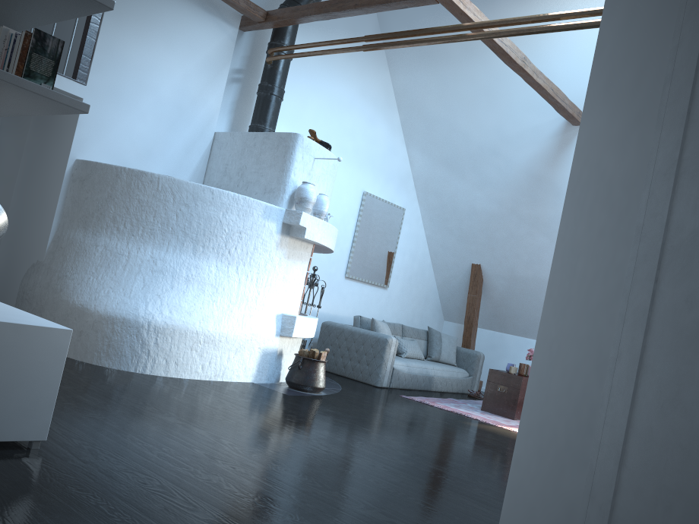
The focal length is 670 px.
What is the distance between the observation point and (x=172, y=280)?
18.1 ft

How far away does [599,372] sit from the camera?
2.16 m

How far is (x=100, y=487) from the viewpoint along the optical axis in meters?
2.48

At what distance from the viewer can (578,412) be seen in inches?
88.2

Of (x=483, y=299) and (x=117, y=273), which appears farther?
(x=483, y=299)

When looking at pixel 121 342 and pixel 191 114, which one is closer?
pixel 121 342

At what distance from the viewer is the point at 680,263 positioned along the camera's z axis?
182cm

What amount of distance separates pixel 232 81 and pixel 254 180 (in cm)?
148

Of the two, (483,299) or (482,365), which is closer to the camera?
(482,365)

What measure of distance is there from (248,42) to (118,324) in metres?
3.68

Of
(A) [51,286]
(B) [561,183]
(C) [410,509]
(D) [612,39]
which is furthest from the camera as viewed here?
(B) [561,183]

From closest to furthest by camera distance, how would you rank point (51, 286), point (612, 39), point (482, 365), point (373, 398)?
point (612, 39) < point (51, 286) < point (373, 398) < point (482, 365)

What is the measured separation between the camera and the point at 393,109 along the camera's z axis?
9.42 m

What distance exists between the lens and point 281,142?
6320 millimetres

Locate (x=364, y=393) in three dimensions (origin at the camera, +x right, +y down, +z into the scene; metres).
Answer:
(0.15, 1.36, 6.99)

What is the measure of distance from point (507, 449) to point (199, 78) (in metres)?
4.54

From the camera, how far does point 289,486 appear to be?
3.02 m

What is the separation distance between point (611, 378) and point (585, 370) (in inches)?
8.3

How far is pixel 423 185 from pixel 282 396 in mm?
5140

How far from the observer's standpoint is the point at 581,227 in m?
2.56

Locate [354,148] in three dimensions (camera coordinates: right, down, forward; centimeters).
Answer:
(7, -149, 889)

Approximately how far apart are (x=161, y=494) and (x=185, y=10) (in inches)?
207

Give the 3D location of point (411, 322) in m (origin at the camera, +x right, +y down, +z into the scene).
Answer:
(0.96, 0.93, 10.38)
